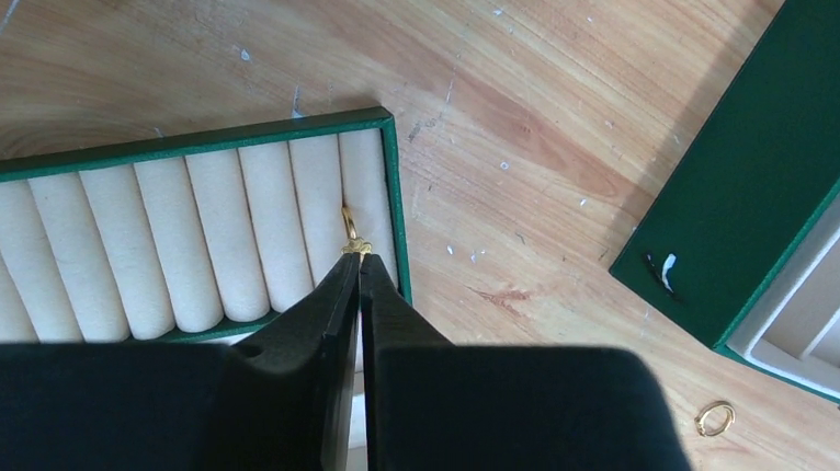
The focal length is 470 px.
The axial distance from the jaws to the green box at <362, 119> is 3.8 centimeters.
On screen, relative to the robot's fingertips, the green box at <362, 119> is higher.
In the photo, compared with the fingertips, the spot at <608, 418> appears lower.
